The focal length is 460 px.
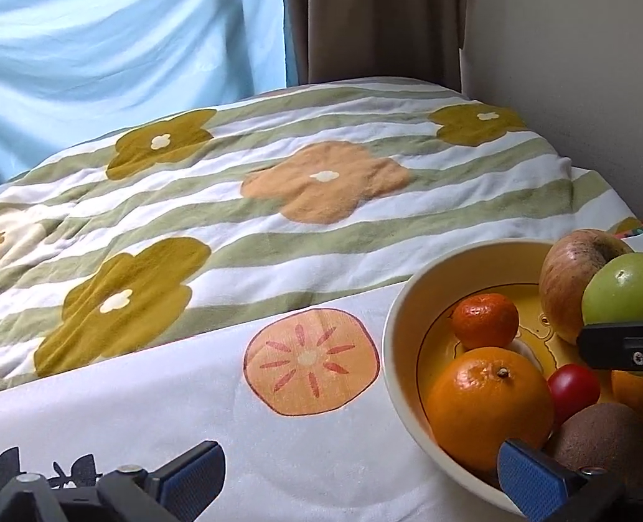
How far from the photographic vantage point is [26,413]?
26.3 cm

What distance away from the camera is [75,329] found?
588mm

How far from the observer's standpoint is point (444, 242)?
635mm

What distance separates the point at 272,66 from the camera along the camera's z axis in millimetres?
1428

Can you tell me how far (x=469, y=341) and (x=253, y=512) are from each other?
0.148 meters

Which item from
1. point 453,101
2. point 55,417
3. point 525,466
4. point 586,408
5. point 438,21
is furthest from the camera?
point 438,21

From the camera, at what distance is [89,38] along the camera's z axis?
1.177 m

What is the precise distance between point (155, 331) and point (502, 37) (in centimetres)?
113.5

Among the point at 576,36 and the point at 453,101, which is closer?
the point at 576,36

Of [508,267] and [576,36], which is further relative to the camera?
[576,36]

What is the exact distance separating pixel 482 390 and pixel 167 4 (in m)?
1.442

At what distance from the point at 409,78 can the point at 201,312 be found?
3.476ft

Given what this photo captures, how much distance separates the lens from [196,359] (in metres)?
0.287

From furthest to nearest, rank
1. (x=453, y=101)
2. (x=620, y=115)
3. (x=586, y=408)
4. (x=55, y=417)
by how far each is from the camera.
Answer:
1. (x=453, y=101)
2. (x=620, y=115)
3. (x=55, y=417)
4. (x=586, y=408)

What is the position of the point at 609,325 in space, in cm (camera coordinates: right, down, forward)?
(10.8, 2.1, 15.0)

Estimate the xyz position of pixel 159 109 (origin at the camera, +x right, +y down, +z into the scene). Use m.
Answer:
(-0.521, -0.499, 1.378)

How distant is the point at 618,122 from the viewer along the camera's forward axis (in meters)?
0.818

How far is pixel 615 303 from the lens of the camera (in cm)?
16.1

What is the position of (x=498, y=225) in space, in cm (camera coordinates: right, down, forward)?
(25.8, -5.8, 65.2)

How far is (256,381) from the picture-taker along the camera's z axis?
26.7cm

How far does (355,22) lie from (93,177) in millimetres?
841

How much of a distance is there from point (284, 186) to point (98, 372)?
556 mm

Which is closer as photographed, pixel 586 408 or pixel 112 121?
pixel 586 408
